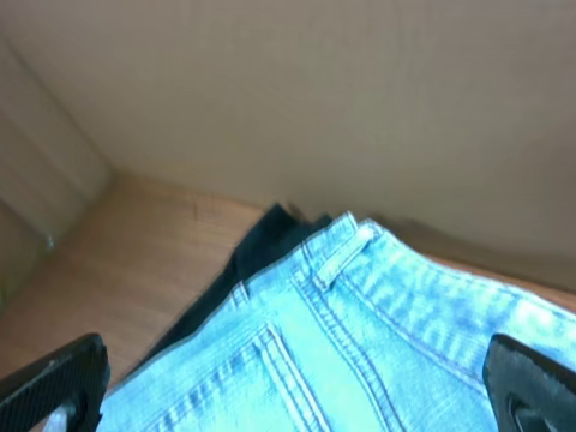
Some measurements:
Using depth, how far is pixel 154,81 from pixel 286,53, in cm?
12.9
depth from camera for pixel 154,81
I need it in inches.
11.6
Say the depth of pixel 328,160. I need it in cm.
28.0
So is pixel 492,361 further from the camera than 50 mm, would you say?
Yep.
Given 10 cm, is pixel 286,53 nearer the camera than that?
Nope.
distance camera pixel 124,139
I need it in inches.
16.0
